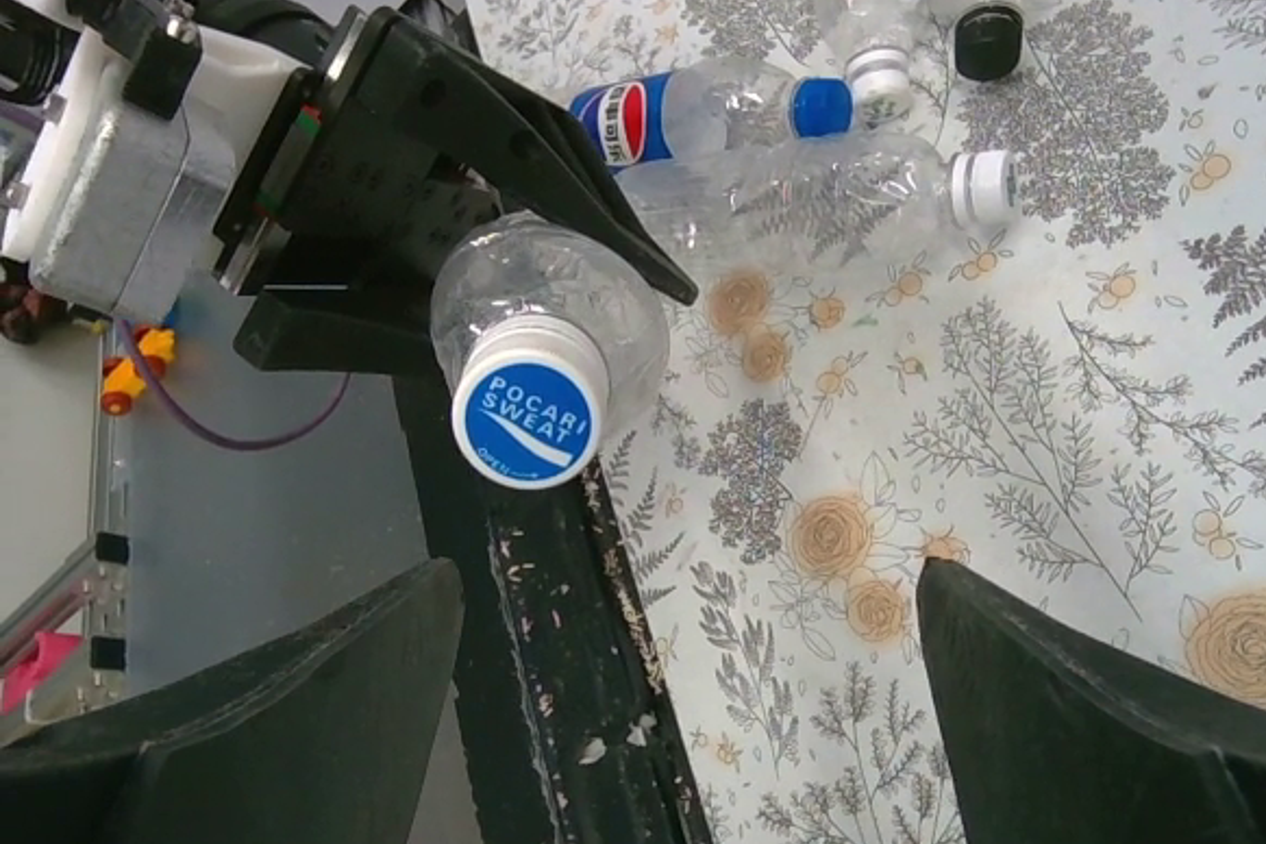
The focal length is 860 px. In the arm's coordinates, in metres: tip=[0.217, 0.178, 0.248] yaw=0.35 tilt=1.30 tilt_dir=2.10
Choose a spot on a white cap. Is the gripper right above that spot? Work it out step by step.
White cap: pixel (534, 381)
Going straight down, the gripper lands at: (1015, 701)
Error right in the picture ≈ -0.025 m
Error up in the picture ≈ 0.038 m
Picture right, in the arm's axes = (cos(yaw), sin(yaw)) = (cos(0.35), sin(0.35)) = (0.939, 0.343)
Picture up, in the arm's axes = (-sin(yaw), cos(yaw)) = (-0.343, 0.939)
Move = error right * picture right + error up * picture up = -0.025 * (0.939, 0.343) + 0.038 * (-0.343, 0.939) = (-0.037, 0.027) m
New position = tip + move = (0.217, 0.178) + (-0.037, 0.027) = (0.180, 0.205) m
Distance to move = sqrt((-0.037)^2 + 0.027^2) = 0.046 m
Lined up (within 0.02 m)? 0.046 >= 0.02, so no
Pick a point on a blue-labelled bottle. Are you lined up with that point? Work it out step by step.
Blue-labelled bottle: pixel (718, 105)
Going straight down, the gripper lands at: (1015, 701)
Error right in the picture ≈ -0.102 m
Error up in the picture ≈ 0.310 m
Picture right, in the arm's axes = (cos(yaw), sin(yaw)) = (cos(0.35), sin(0.35)) = (0.939, 0.343)
Picture up, in the arm's axes = (-sin(yaw), cos(yaw)) = (-0.343, 0.939)
Move = error right * picture right + error up * picture up = -0.102 * (0.939, 0.343) + 0.310 * (-0.343, 0.939) = (-0.202, 0.256) m
New position = tip + move = (0.217, 0.178) + (-0.202, 0.256) = (0.015, 0.434) m
Distance to move = sqrt((-0.202)^2 + 0.256^2) = 0.326 m
Lined up (within 0.02 m)? 0.326 >= 0.02, so no
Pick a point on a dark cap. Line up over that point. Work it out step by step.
Dark cap: pixel (988, 35)
Going straight down, the gripper lands at: (1015, 701)
Error right in the picture ≈ 0.036 m, ignoring height (the point only appears left of the landing spot because of the viewpoint)
Error up in the picture ≈ 0.288 m
Picture right, in the arm's axes = (cos(yaw), sin(yaw)) = (cos(0.35), sin(0.35)) = (0.939, 0.343)
Picture up, in the arm's axes = (-sin(yaw), cos(yaw)) = (-0.343, 0.939)
Move = error right * picture right + error up * picture up = 0.036 * (0.939, 0.343) + 0.288 * (-0.343, 0.939) = (-0.065, 0.283) m
New position = tip + move = (0.217, 0.178) + (-0.065, 0.283) = (0.152, 0.461) m
Distance to move = sqrt((-0.065)^2 + 0.283^2) = 0.290 m
Lined up already (within 0.02 m)? 0.290 >= 0.02, so no
